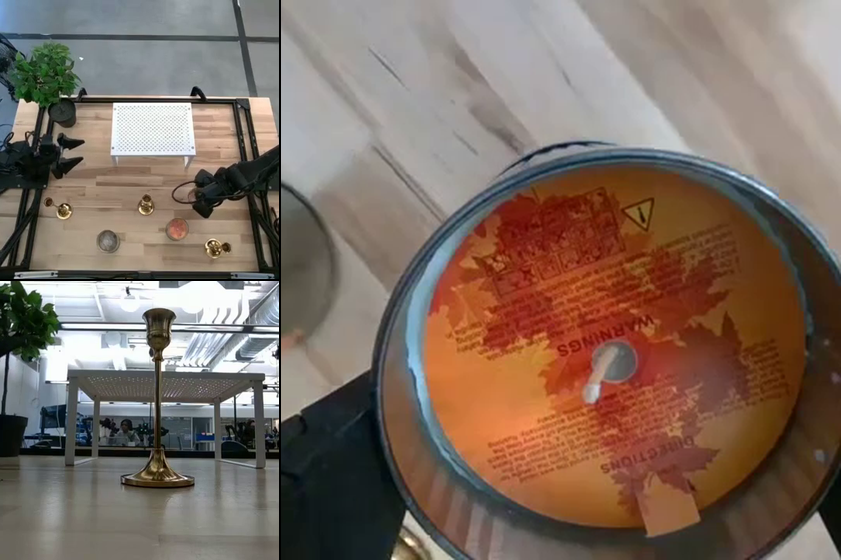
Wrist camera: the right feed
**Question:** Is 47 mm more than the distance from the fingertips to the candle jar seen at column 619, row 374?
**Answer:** Yes

